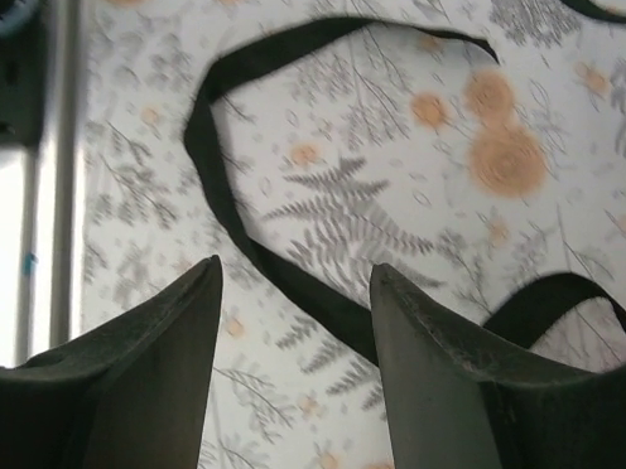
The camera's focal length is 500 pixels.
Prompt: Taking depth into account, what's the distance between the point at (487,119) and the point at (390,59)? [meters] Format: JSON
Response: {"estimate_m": 0.070}

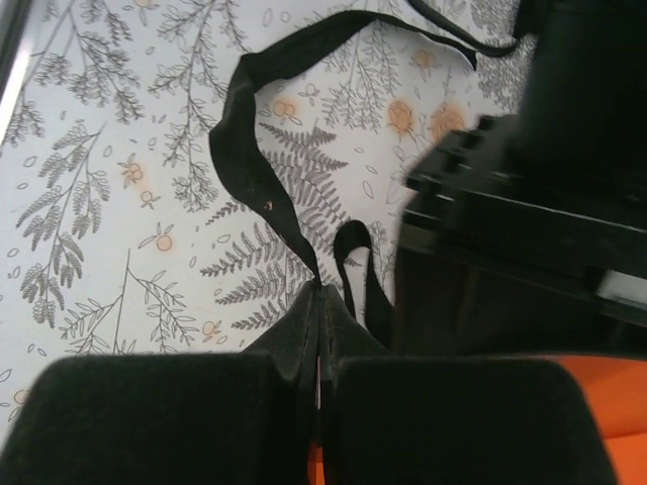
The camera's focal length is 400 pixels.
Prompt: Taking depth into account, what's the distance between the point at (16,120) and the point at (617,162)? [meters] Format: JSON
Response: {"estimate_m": 0.254}

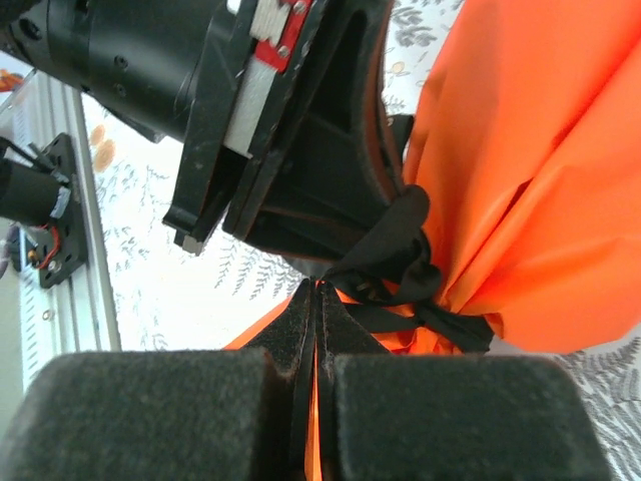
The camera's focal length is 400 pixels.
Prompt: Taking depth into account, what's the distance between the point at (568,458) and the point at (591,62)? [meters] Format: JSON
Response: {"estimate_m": 0.149}

